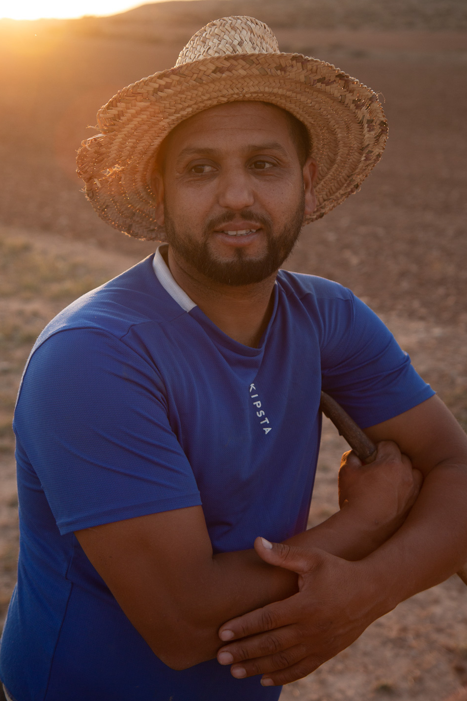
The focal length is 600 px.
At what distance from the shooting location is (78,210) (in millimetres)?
12572

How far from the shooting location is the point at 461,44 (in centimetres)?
3274

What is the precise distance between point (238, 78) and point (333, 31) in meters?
43.1

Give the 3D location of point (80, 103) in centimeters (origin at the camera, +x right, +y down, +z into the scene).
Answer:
(-568, -919, 2214)

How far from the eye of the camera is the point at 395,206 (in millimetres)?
12438

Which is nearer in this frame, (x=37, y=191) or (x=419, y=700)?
(x=419, y=700)

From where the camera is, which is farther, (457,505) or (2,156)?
(2,156)

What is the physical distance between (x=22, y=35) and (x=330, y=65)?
33.9 meters

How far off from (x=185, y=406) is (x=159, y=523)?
1.05ft

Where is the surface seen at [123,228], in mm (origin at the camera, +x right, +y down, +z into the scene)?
(-436, -485, 2380)

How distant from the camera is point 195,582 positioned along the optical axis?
1.42m

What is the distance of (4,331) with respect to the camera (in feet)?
20.9

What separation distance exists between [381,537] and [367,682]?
1557mm

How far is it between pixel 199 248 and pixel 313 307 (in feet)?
1.57

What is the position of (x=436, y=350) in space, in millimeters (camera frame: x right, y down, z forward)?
(2138, -6, 6313)

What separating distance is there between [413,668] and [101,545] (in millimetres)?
2266

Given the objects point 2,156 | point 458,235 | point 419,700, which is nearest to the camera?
point 419,700

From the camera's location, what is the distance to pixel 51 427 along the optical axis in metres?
1.41

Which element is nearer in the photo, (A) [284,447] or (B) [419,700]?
(A) [284,447]

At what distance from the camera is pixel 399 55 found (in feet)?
100

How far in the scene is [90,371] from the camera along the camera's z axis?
1.44 m

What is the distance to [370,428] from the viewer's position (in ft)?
6.93

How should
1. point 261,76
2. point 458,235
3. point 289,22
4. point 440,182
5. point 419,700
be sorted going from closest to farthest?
point 261,76
point 419,700
point 458,235
point 440,182
point 289,22
